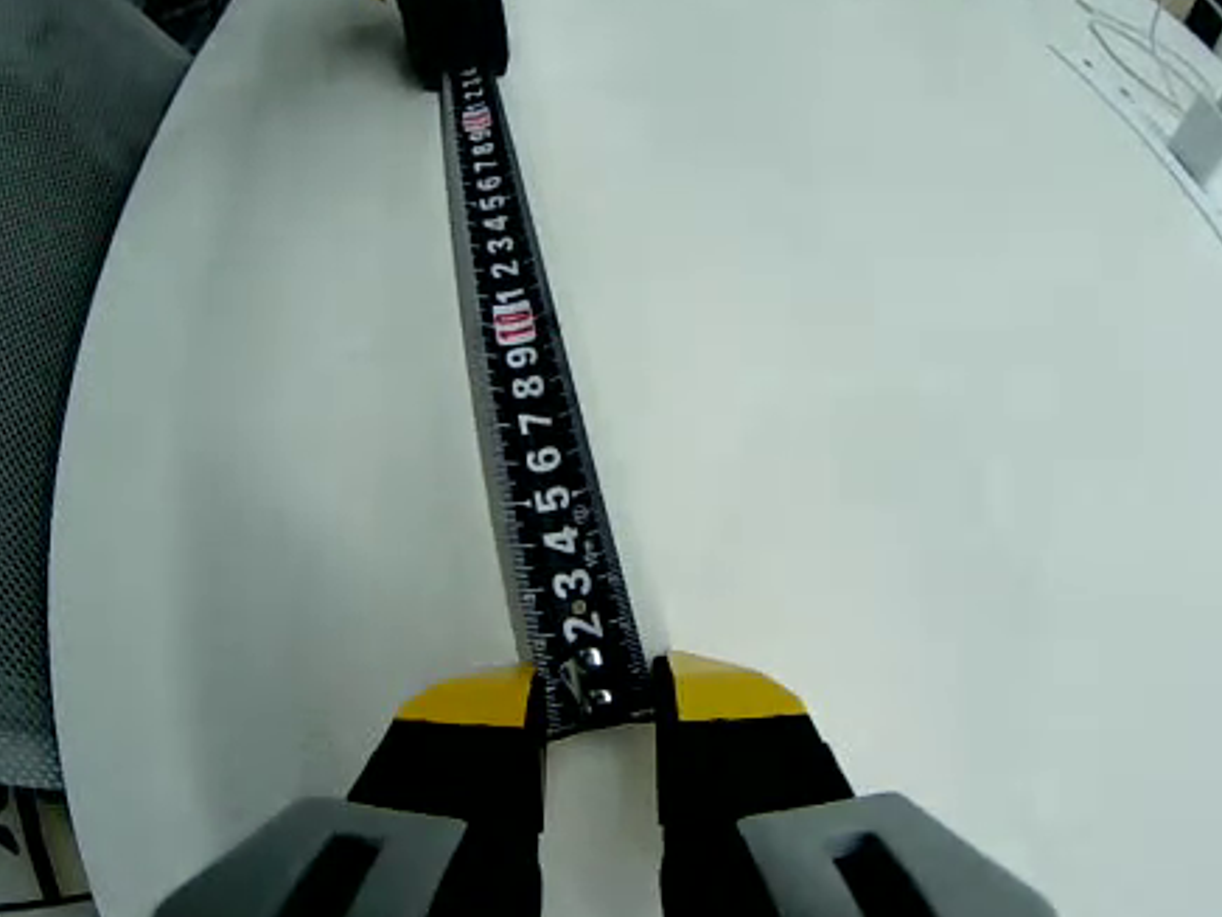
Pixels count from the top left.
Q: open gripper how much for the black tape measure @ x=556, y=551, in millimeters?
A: 25
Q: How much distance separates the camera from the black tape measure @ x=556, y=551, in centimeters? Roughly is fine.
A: 13
